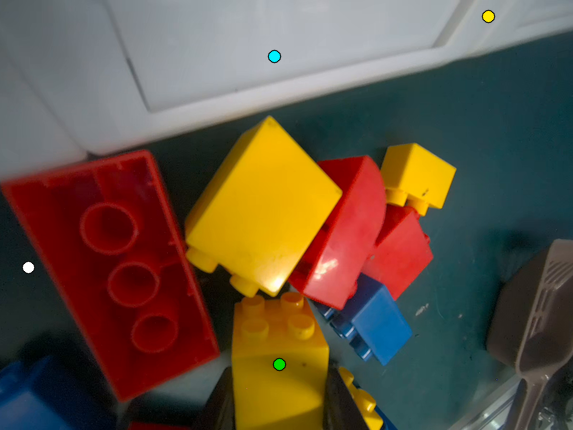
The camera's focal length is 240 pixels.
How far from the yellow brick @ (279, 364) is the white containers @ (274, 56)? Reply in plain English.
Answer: The 3D distance between the white containers @ (274, 56) and the yellow brick @ (279, 364) comes to 76 millimetres.
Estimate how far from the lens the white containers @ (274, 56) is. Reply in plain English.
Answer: From where the picture was taken, the white containers @ (274, 56) are about 58 millimetres away.
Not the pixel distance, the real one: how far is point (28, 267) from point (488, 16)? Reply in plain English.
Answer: The direct distance between point (28, 267) and point (488, 16) works out to 164 millimetres.
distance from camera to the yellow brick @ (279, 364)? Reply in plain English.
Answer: The depth of the yellow brick @ (279, 364) is 69 millimetres.
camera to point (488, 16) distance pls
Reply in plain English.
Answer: From the lens, point (488, 16) is about 82 millimetres away.
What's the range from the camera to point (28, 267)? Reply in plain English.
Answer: As far as I can tell, point (28, 267) is 73 millimetres from the camera.
